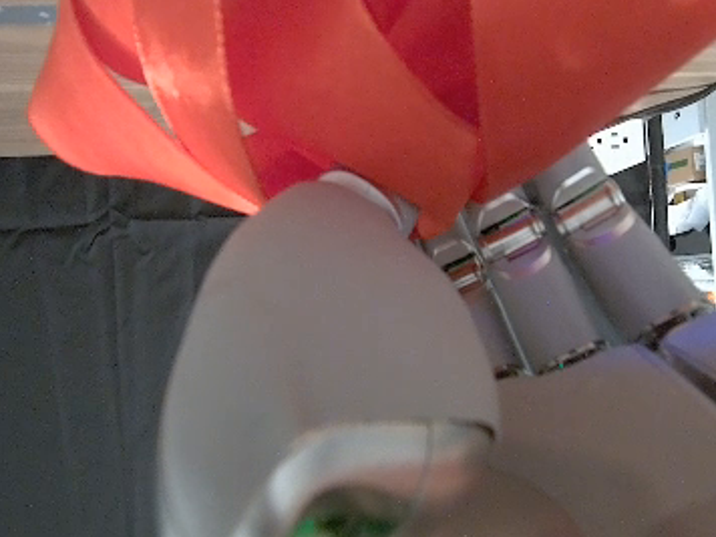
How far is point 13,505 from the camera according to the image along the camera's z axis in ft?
2.164

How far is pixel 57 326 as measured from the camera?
2.105ft

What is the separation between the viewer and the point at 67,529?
2.164 ft

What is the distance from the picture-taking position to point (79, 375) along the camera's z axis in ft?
2.121

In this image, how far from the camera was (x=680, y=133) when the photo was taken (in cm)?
131.6

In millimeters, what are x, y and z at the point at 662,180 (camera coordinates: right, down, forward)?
(444, -118, 625)

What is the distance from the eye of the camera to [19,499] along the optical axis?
65.9 cm

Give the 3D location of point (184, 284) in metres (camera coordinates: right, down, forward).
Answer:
(-0.241, 0.021, 0.637)

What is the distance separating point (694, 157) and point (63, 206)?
158.5cm

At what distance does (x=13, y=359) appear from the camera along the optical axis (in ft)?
2.120

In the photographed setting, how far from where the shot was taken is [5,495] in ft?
2.163

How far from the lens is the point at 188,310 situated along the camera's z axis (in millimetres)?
640

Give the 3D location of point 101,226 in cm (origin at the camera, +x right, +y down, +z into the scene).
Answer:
(-35.0, -5.3, 63.0)
